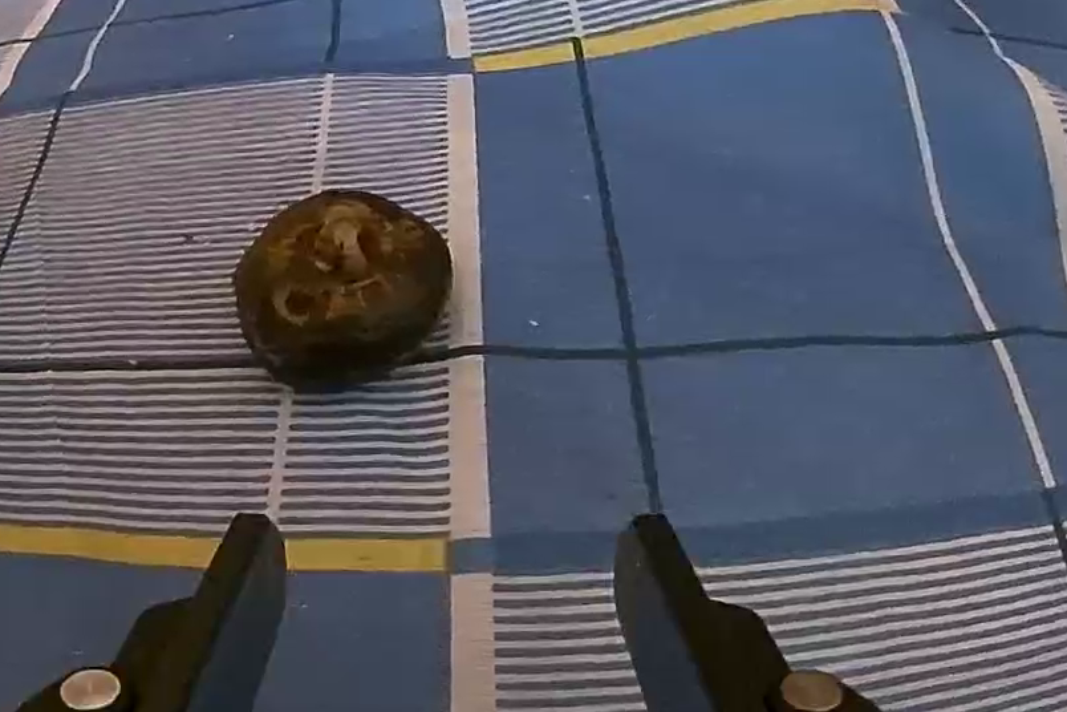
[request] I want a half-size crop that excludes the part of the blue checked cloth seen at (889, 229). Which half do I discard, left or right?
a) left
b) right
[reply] b)
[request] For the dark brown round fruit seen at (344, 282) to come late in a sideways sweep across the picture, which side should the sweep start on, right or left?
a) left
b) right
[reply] b)
